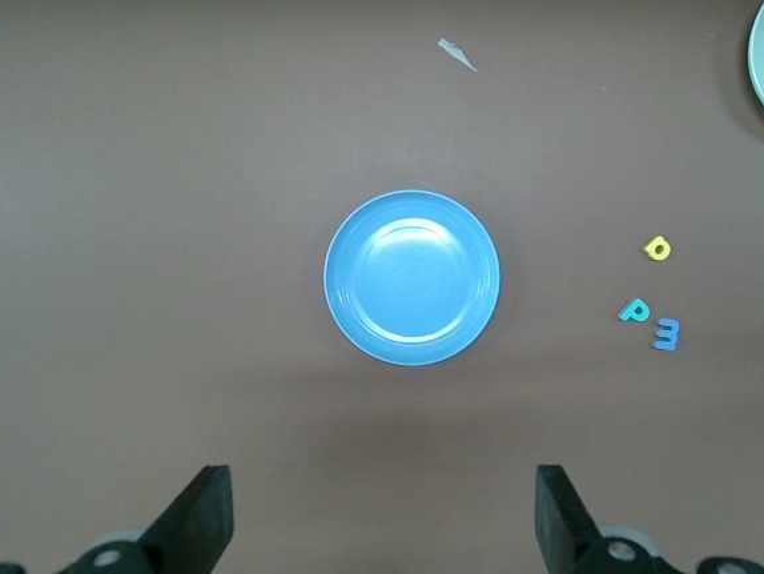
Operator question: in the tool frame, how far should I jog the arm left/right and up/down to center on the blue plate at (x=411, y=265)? 0.002 m right / 0.042 m up
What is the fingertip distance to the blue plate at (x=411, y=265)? About 0.439 m
